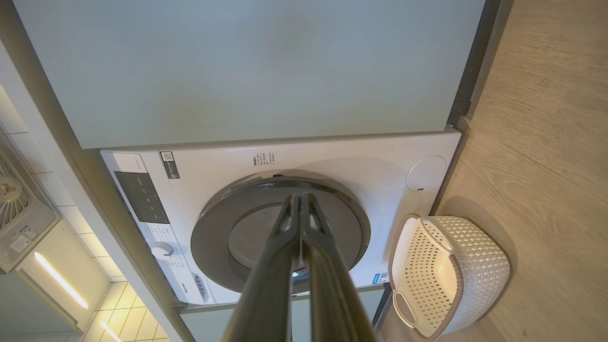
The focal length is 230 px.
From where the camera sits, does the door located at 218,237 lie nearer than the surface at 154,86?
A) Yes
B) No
B) No

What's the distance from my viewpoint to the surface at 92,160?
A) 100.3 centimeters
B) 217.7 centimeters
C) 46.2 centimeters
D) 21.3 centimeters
C) 46.2 centimeters

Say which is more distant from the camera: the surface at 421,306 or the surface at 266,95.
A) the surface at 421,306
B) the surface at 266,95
A) the surface at 421,306

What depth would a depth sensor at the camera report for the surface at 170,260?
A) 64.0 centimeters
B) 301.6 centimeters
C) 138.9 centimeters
A) 64.0 centimeters

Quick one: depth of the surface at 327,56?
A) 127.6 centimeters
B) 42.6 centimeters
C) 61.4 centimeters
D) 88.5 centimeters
B) 42.6 centimeters

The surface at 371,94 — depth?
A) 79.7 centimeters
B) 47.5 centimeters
B) 47.5 centimeters

